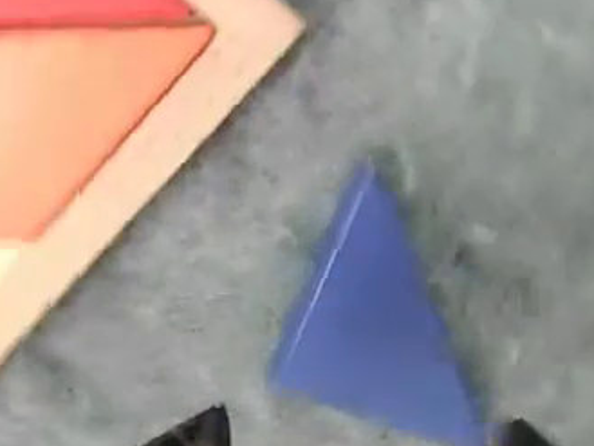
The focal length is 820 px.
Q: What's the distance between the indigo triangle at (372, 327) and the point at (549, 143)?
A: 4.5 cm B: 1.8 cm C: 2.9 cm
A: A: 4.5 cm
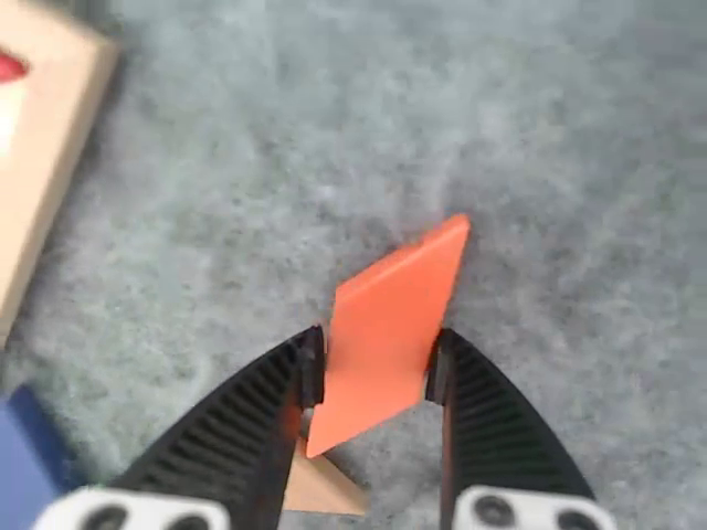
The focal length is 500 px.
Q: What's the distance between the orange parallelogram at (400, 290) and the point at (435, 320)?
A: 1.1 cm
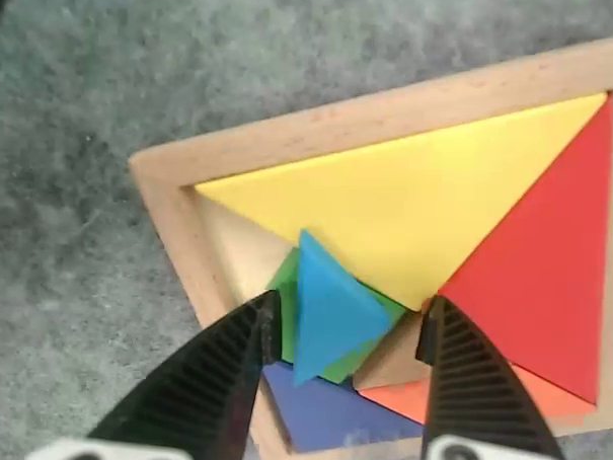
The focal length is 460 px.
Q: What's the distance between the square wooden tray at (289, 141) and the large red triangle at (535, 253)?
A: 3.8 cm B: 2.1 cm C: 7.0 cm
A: C: 7.0 cm
